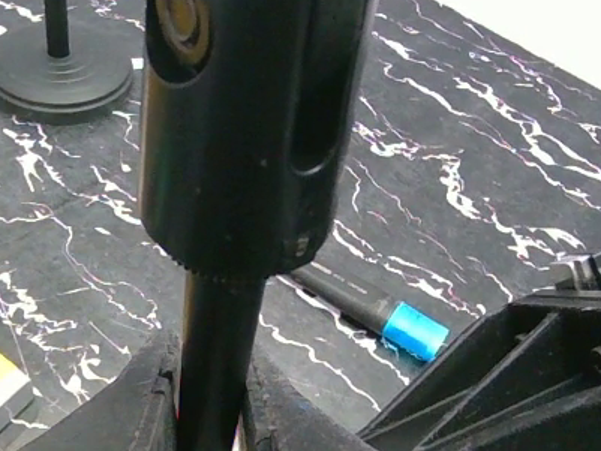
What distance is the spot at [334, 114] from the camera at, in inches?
About 3.0 in.

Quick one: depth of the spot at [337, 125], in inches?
About 3.0 in.

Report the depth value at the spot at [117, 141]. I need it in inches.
About 17.9 in.

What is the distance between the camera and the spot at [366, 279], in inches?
About 16.6 in.

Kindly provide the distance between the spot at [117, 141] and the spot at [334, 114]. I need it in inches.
About 15.9 in.

